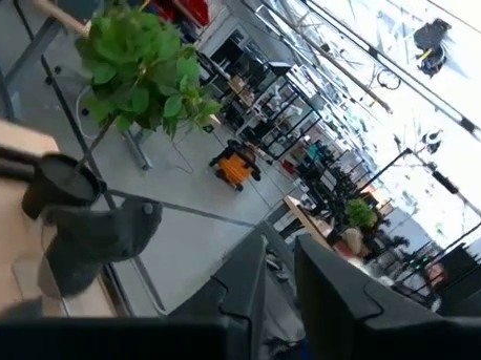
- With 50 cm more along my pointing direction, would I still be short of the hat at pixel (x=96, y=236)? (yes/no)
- no
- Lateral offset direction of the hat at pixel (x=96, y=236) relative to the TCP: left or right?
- Left!
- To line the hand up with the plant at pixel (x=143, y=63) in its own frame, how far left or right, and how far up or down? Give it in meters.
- The gripper should go 0.152 m to the left and 0.060 m up.
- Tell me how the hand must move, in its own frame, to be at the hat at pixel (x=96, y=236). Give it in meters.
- In the end effector's own frame, reaching the hat at pixel (x=96, y=236) takes a move of 0.216 m to the left, 0.166 m down and 0.318 m forward.
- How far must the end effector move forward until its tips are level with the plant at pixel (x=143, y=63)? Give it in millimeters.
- 407 mm ahead.
